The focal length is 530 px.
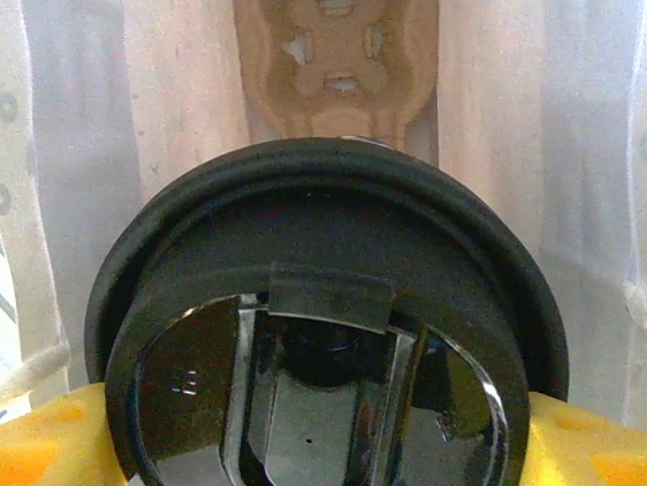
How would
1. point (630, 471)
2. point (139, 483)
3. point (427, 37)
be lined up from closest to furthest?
point (630, 471), point (139, 483), point (427, 37)

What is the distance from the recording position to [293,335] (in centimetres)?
8.0

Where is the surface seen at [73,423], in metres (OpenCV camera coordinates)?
(-0.038, 0.027, 0.079)

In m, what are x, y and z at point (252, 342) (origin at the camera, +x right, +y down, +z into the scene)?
(-0.011, 0.015, 0.078)

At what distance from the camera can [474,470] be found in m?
0.084

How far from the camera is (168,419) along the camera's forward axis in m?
0.085

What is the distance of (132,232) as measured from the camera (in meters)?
0.090

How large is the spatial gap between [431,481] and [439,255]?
0.037 m

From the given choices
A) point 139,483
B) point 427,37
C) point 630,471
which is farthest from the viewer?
point 427,37

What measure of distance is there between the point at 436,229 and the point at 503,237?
1.1 cm

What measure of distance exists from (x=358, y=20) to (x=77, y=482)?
282 millimetres

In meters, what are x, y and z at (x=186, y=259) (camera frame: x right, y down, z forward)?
(-0.021, 0.002, 0.081)

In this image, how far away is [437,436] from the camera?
0.083 metres

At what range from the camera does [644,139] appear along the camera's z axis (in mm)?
95

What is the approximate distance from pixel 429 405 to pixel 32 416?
6.1cm

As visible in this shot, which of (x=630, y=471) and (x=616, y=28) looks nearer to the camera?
(x=630, y=471)

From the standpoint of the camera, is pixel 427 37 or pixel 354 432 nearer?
pixel 354 432

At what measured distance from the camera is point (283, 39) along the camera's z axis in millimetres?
299

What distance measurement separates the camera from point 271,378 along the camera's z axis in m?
0.081

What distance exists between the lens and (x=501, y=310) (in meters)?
0.084

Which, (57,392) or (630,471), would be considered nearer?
(630,471)

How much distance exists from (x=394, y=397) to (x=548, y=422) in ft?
0.079

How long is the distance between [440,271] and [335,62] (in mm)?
254
